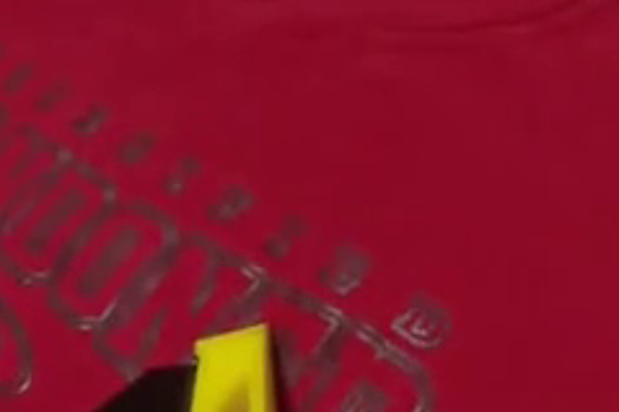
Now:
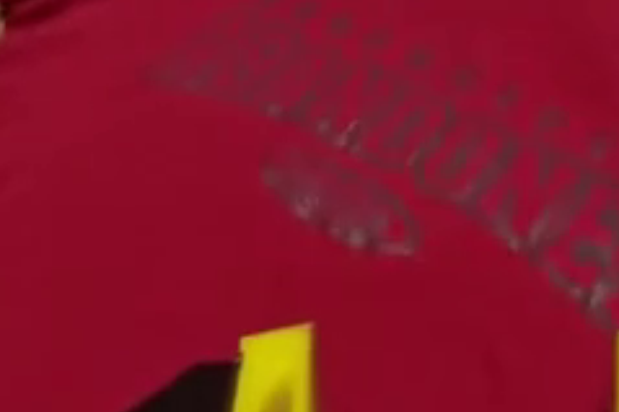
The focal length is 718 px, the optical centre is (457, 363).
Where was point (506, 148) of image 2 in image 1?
[157, 249]
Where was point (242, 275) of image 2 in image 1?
out of view
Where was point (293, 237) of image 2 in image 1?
out of view
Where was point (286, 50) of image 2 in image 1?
out of view
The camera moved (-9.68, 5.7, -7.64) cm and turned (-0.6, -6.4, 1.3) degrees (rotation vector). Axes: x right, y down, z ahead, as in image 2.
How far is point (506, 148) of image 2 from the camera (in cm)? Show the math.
Same point in image 1: (157, 249)
Lens distortion: too large to triangulate
Depth ≈ 31.2 cm
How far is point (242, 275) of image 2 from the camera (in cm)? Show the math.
Same point in image 1: out of view, so can't triangulate
Depth ≈ 29.8 cm
